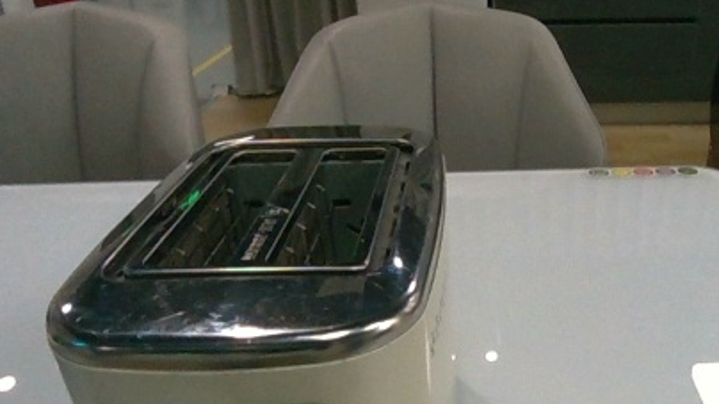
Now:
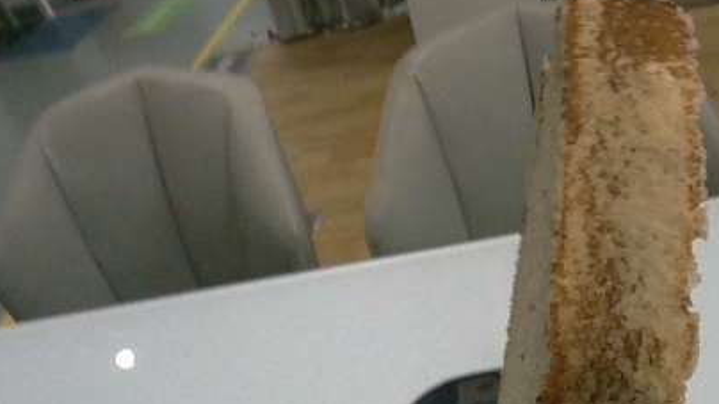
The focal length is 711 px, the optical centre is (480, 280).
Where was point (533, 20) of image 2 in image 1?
[445, 19]
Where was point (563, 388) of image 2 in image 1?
moved
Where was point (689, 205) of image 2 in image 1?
moved
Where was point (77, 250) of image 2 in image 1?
out of view
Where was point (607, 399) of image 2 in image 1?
moved
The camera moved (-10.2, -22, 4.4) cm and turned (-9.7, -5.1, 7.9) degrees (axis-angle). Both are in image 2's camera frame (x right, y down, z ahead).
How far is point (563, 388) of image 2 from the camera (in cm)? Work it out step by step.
In image 1: it moved, so can't triangulate
Depth by eye ≈ 7.0 cm
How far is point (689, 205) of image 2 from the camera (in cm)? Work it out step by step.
In image 1: it moved, so can't triangulate
Depth by eye ≈ 7.8 cm
